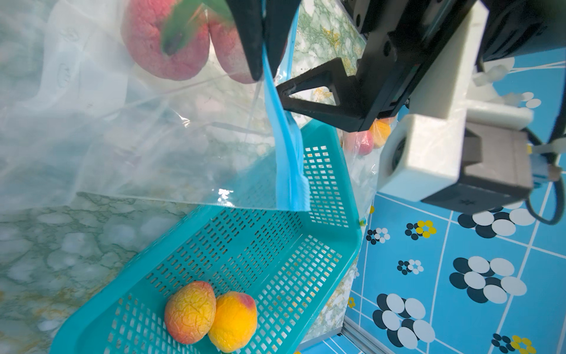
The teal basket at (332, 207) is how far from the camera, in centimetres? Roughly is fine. 36 centimeters
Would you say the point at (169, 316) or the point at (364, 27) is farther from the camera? the point at (169, 316)
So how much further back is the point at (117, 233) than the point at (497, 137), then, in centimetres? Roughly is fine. 16 centimeters
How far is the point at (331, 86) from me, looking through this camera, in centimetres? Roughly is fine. 18 centimeters
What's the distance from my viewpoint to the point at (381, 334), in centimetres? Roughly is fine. 57 centimeters
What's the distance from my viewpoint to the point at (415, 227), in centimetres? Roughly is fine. 57 centimeters
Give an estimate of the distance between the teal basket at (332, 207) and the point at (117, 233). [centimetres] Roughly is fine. 32 centimeters
